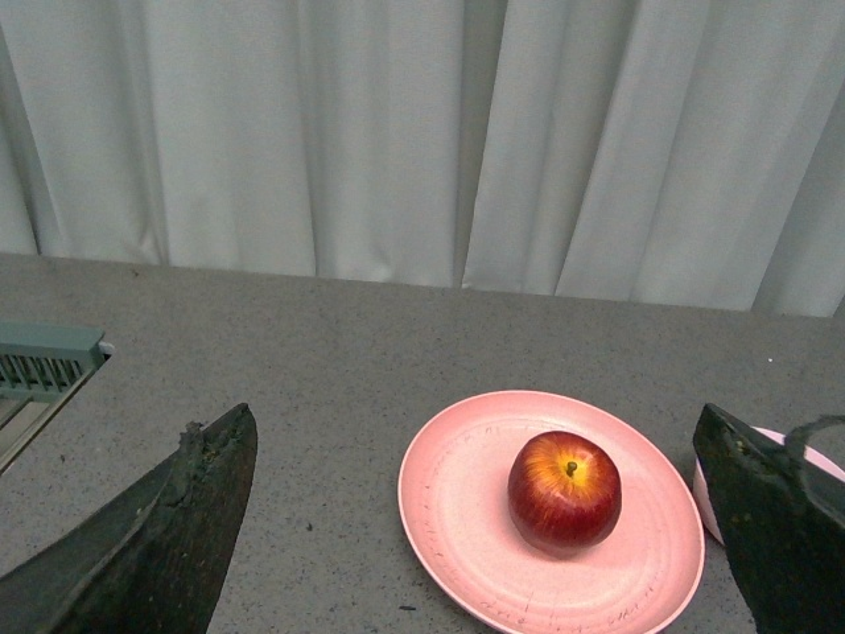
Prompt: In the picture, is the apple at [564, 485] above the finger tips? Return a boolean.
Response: False.

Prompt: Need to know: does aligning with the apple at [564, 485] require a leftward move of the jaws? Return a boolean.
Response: false

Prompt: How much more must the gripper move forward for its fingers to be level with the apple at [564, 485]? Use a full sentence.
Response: The axial distance from the jaws to the apple at [564, 485] is 0.169 m.

